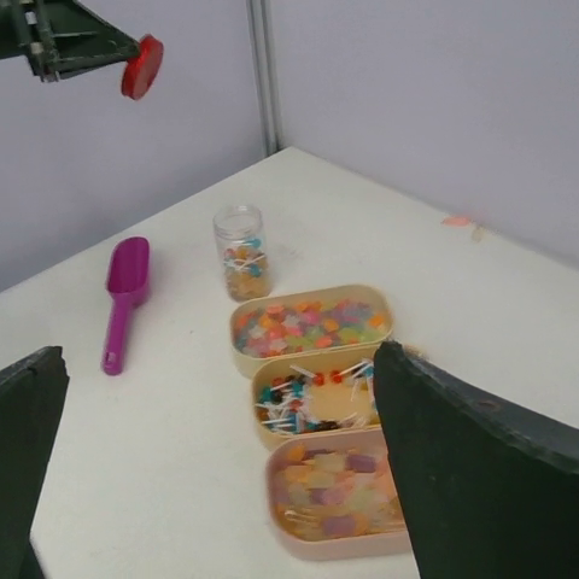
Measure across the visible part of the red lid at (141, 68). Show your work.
True span: about 5.8 cm
Opposite edges: (128, 95), (156, 40)
Span in the image = sqrt((156 - 128)^2 + (95 - 40)^2) = 62 px
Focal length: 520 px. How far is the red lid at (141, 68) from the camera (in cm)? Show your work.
Distance from the camera = focal length * true span / span in the image = 520 * 5.8 / 62 = 48.6 cm
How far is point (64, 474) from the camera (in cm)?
55.7
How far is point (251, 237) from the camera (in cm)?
66.3
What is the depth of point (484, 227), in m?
0.751
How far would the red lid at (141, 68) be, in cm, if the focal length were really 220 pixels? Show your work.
Distance from the camera = focal length * true span / span in the image = 220 * 5.8 / 62 = 20.6 cm
